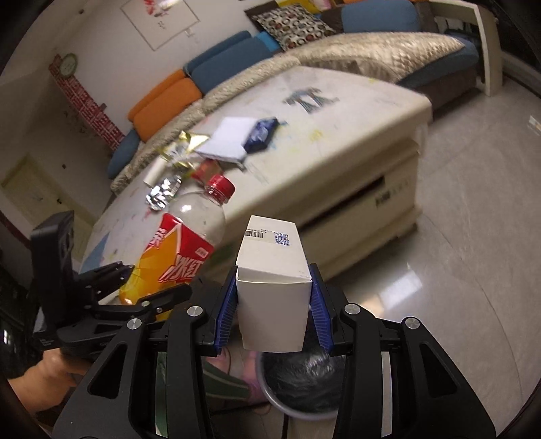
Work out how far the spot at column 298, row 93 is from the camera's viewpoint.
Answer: 19.4 inches
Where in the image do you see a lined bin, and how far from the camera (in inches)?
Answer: column 301, row 382, 14.0 inches
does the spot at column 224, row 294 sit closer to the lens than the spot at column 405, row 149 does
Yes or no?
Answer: yes
